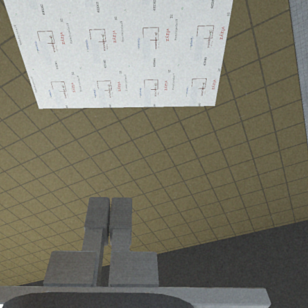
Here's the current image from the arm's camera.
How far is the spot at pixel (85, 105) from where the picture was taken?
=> 416 mm
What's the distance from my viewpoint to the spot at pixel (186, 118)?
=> 435 mm
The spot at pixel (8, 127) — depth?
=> 442 mm
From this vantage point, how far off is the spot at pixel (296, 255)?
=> 573 mm
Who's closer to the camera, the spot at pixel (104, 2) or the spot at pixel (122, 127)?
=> the spot at pixel (104, 2)
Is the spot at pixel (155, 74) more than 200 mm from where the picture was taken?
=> yes
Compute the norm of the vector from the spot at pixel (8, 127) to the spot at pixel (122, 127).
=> 210 mm
